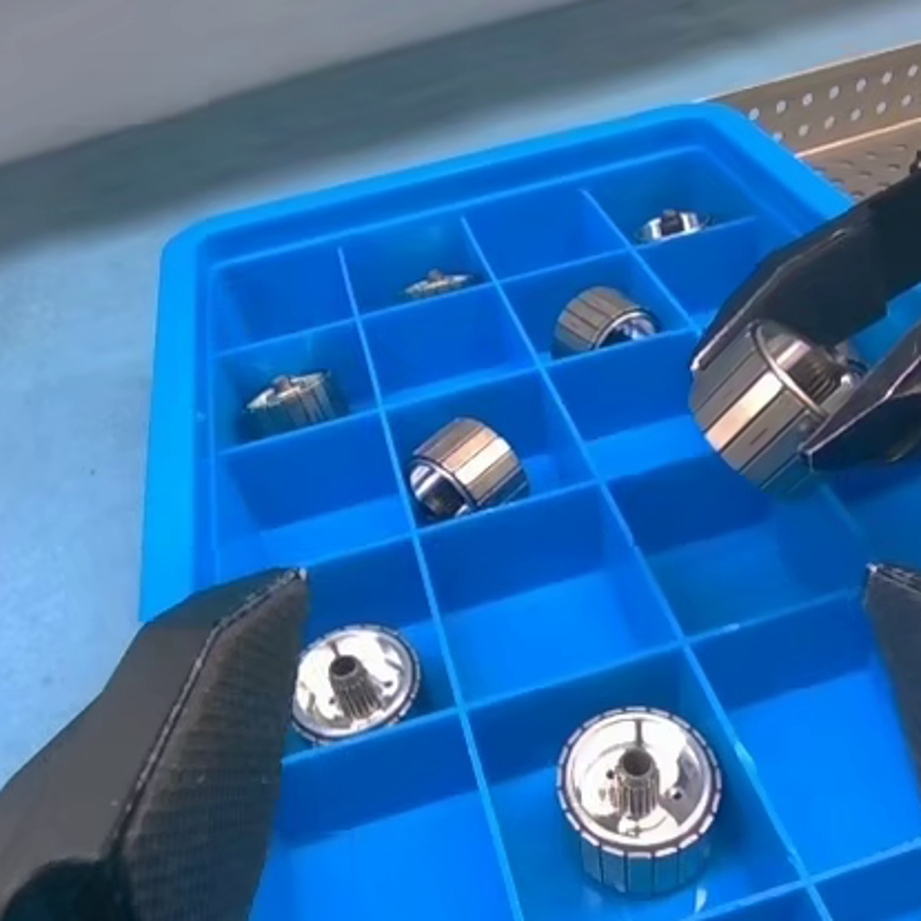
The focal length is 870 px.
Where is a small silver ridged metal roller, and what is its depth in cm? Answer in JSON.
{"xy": [638, 775], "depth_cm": 18.7}
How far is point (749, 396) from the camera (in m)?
0.178
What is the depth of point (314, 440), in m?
0.269
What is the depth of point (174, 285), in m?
0.310
